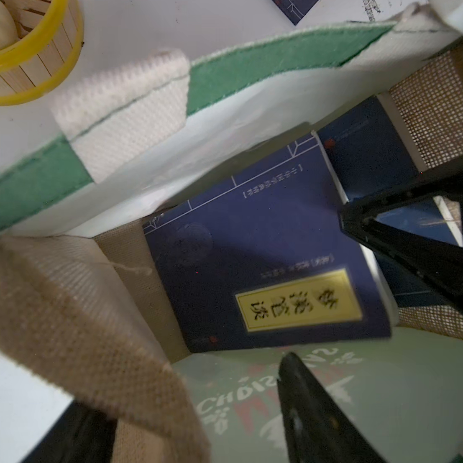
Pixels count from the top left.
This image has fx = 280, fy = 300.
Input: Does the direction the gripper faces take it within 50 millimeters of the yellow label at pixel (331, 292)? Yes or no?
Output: no
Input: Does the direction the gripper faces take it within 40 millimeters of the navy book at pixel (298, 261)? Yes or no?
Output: no
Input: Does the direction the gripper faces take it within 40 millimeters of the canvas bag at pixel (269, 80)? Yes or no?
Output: no
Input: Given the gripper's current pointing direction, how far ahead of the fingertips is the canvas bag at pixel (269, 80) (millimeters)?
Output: Still 50 millimeters.
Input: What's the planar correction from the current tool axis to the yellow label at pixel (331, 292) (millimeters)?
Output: Go 96 millimeters right and 58 millimeters down.
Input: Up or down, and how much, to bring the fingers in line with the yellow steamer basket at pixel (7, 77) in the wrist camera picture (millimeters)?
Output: Should be 71 millimeters up.
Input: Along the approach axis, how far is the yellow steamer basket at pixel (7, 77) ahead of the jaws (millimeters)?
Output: 208 millimeters from the fingertips.
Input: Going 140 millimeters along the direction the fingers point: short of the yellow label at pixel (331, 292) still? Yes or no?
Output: no
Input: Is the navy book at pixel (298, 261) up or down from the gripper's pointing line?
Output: The gripper should go down.
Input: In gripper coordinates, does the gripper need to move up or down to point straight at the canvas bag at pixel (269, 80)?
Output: It's up in the gripper's frame.
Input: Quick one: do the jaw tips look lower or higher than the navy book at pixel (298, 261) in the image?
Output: In the image, the jaw tips appear lower than the navy book at pixel (298, 261).
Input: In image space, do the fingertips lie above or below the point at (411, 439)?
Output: The fingertips appear above the point at (411, 439) in the image.
